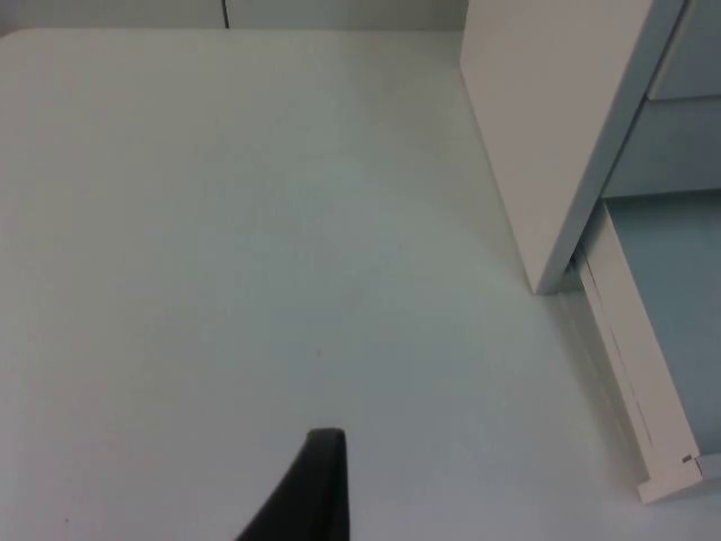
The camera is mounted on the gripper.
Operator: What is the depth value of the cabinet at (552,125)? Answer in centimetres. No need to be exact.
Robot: 43 cm
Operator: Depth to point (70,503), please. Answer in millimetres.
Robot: 394 mm
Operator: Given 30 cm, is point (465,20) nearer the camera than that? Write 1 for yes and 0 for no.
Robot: 0
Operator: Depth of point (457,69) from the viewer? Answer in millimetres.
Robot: 631 mm
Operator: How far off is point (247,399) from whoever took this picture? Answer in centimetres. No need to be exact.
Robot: 43 cm
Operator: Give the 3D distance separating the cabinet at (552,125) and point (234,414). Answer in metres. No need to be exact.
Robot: 0.26 m
